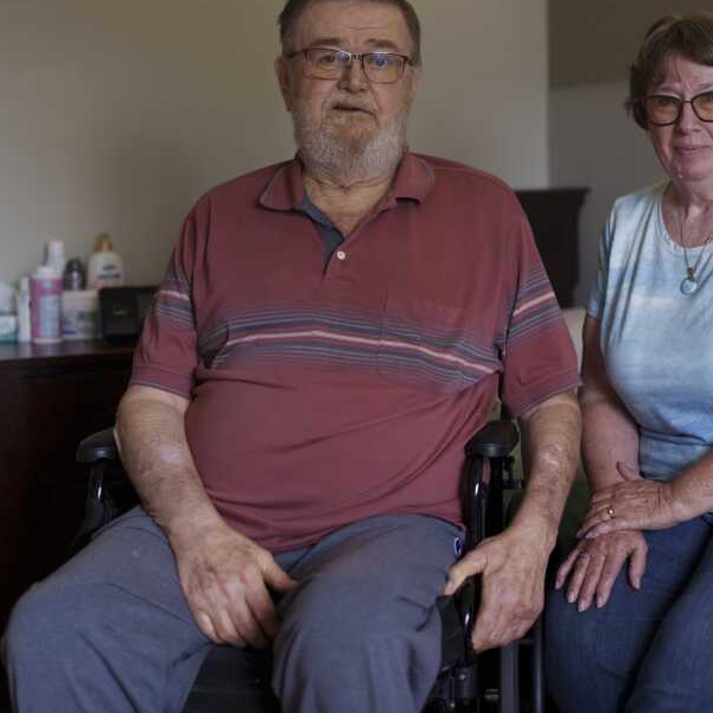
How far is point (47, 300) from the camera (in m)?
2.650
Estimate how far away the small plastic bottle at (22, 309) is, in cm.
264.8
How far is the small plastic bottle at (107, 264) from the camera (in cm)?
279.5
